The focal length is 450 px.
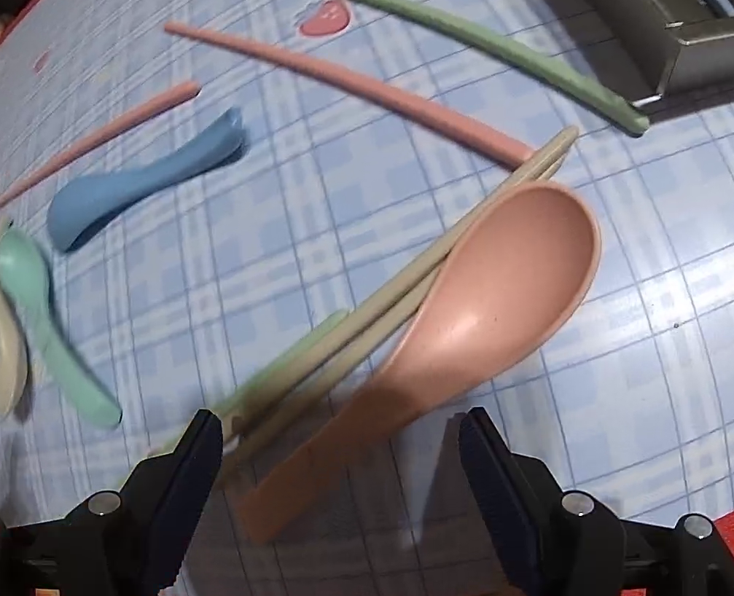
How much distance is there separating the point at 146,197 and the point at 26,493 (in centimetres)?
19.7

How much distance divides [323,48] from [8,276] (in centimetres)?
21.8

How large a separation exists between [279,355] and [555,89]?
134 mm

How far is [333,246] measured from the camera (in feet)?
0.496

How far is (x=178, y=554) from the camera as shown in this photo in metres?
0.071

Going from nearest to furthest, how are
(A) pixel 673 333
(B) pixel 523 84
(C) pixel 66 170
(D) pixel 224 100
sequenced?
(A) pixel 673 333, (B) pixel 523 84, (D) pixel 224 100, (C) pixel 66 170

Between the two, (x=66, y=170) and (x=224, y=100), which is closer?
(x=224, y=100)

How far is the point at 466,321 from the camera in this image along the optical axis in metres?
0.119

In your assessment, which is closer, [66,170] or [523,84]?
[523,84]

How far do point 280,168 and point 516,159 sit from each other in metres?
0.087

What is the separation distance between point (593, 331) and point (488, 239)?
42 millimetres

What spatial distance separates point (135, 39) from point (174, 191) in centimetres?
14.2

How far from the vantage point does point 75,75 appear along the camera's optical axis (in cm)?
24.7

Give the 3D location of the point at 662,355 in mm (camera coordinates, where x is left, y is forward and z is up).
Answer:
(-87, 110, -17)

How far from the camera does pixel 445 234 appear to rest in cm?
13.3

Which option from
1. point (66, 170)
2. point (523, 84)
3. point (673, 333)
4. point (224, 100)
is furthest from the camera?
point (66, 170)

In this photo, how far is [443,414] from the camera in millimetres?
130

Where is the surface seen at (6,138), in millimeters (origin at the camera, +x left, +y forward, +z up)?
(313, 279, 141)

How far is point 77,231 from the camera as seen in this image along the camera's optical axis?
0.194 meters

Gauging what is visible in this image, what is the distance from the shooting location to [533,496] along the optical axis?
2.99 inches

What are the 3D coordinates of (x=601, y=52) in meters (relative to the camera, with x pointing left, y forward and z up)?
(-0.087, 0.129, 0.088)

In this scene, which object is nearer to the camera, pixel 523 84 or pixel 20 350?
pixel 523 84

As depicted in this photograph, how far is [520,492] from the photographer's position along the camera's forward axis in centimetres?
7.7
